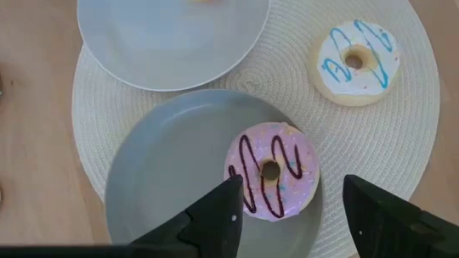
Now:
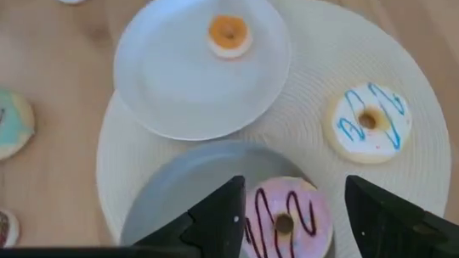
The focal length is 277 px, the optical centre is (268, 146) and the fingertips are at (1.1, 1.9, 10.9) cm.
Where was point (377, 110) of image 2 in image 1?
[363, 48]
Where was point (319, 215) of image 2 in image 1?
[304, 158]
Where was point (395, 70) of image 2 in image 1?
[383, 4]
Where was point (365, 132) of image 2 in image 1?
[352, 72]
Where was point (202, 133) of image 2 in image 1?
[181, 82]
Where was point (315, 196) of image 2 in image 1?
[300, 139]
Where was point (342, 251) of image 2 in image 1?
[330, 198]
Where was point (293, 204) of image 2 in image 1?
[278, 148]
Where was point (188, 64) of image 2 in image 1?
[160, 11]
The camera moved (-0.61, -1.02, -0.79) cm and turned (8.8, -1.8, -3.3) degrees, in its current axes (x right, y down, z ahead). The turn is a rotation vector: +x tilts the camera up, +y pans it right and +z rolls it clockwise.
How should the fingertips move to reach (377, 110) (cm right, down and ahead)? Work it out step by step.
In image 1: (363, 48)
Lens distortion: small, but the point shifts too little to triangulate reliably
Estimated depth ~ 26.2 cm
Right of the camera = (x - centre x) * depth / focal length = (377 - 268) * 26.2 / 277 = 10.3 cm
Down from the camera = (y - centre y) * depth / focal length = (110 - 146) * 26.2 / 277 = -3.4 cm
Offset = (right, down, depth) - fingertips = (10.3, -3.4, 26.2) - (1.1, 1.9, 10.9) = (9.2, -5.3, 15.3) cm
Between the fingers? no
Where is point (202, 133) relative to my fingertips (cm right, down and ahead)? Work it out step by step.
In image 1: (181, 82)
Lens distortion: small
Without the rotation = (181, 82) rotated by (-8.8, 1.8, 3.3) degrees = (195, 122)
Disparity in y = 122 - 133 = -11 px
Pixels from centre = 122 - 146 = -24 px
Depth = (focal length * move down - pixels from centre * move ahead) / disparity = (277 * (-1.02) - (-24) * (-0.79)) / (-11) = (-282.54 - 18.96) / (-11) = -301.5 / (-11) = 27.4 cm
Right of the camera = (x - centre x) * depth / focal length = (202 - 268) * 27.4 / 277 = -6.5 cm
Down from the camera = (y - centre y) * depth / focal length = (133 - 146) * 27.4 / 277 = -1.3 cm
Offset = (right, down, depth) - fingertips = (-6.5, -1.3, 27.4) - (1.1, 1.9, 10.9) = (-7.6, -3.2, 16.5) cm
Between the fingers? no
